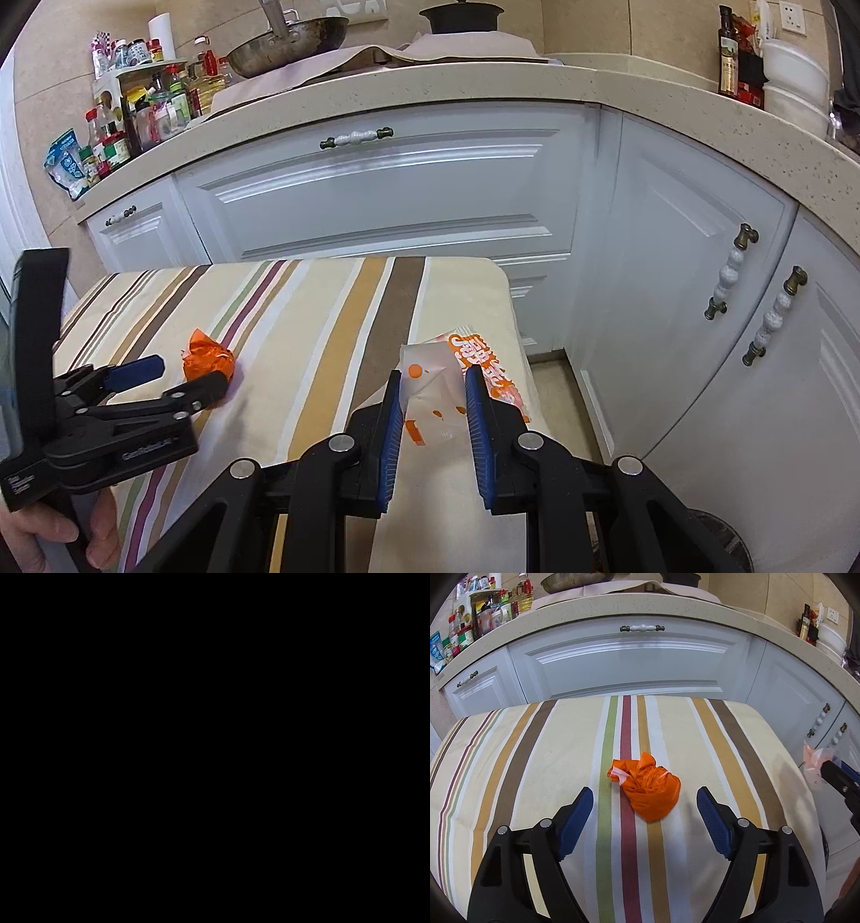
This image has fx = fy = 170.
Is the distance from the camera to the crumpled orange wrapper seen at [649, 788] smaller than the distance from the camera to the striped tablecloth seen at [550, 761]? Yes.
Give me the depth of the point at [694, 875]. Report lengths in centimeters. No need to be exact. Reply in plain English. From the look of it, the point at [694, 875] is 10 cm from the camera.
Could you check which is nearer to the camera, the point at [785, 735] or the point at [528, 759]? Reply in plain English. Between the point at [785, 735] and the point at [528, 759], the lens is nearest to the point at [528, 759].
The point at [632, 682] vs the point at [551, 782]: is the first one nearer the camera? No.
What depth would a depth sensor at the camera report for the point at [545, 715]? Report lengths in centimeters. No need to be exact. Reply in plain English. Seen from the camera, the point at [545, 715] lies at a depth of 22 cm.
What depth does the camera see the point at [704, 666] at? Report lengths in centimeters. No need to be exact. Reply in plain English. The z-distance from the camera to the point at [704, 666] is 49 cm.
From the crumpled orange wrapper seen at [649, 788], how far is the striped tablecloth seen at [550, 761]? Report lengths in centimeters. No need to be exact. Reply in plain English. The estimated distance from the striped tablecloth seen at [550, 761] to the crumpled orange wrapper seen at [649, 788] is 12 cm.
